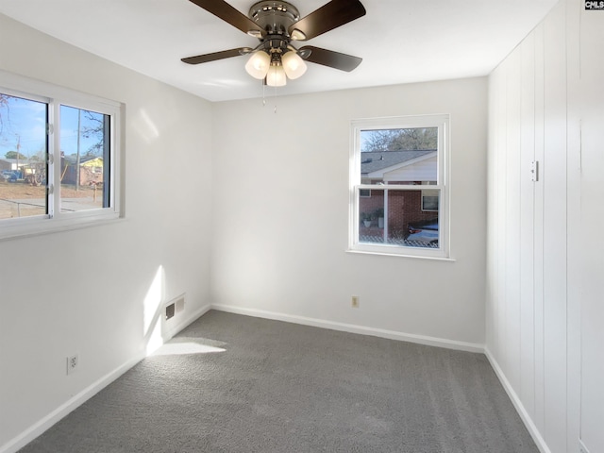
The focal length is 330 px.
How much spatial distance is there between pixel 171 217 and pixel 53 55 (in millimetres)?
1559

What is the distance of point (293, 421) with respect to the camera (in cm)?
215

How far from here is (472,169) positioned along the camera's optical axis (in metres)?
2.96

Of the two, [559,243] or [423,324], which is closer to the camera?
[559,243]

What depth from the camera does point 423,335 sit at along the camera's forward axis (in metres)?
3.20

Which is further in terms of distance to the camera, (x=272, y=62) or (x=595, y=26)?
(x=272, y=62)

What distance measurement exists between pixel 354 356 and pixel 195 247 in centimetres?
202

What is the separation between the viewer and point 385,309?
130 inches

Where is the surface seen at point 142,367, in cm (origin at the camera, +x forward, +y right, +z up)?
(277, -134, -118)

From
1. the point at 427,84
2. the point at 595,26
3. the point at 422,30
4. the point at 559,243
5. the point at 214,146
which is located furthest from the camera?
the point at 214,146

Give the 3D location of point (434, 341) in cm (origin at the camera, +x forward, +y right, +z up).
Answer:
(315, 126, -109)

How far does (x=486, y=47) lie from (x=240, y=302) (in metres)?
3.32

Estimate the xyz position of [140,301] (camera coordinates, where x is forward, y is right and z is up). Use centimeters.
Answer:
(289, -141, -65)

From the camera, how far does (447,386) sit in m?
2.51

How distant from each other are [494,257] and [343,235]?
1.36 metres

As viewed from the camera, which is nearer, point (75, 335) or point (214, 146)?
point (75, 335)

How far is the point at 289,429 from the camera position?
2.07m

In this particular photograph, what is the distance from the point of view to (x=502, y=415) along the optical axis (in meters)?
2.18

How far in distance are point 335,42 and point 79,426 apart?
2979mm

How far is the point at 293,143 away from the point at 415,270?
70.5 inches

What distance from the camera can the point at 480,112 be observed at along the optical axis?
2.91 meters

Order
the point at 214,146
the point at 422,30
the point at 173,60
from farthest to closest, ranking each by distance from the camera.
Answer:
the point at 214,146 > the point at 173,60 > the point at 422,30

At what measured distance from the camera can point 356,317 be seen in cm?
342
